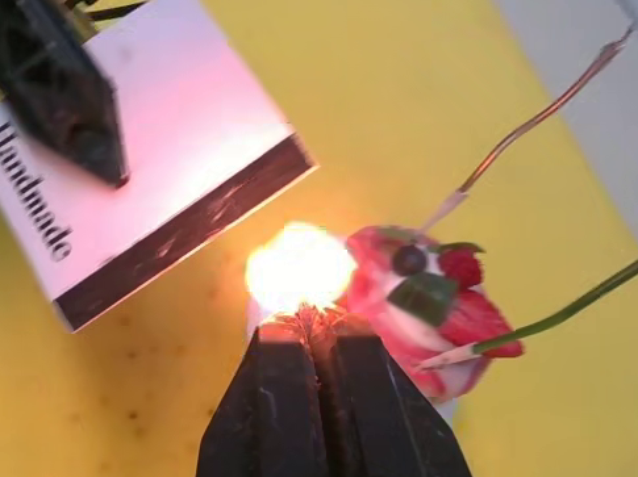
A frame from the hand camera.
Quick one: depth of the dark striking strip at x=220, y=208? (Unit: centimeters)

13.8

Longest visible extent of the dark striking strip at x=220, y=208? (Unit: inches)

3.0

